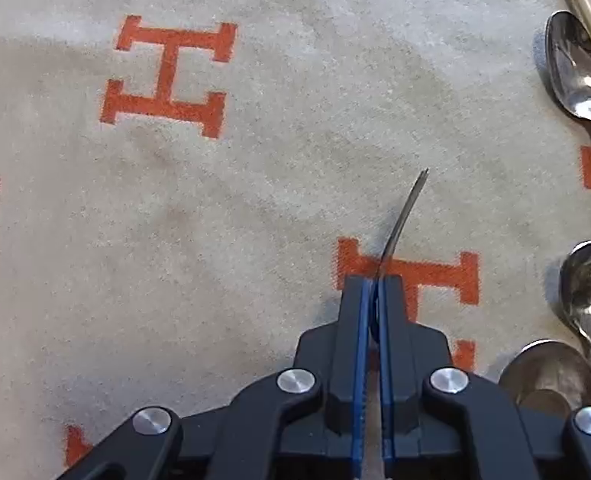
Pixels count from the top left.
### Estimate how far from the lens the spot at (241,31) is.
0.156 m.

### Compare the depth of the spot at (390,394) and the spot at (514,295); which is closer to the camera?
The spot at (390,394).

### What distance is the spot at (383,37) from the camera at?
0.153 m.

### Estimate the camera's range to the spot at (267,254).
0.145 m.

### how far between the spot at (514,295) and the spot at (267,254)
0.080 m.

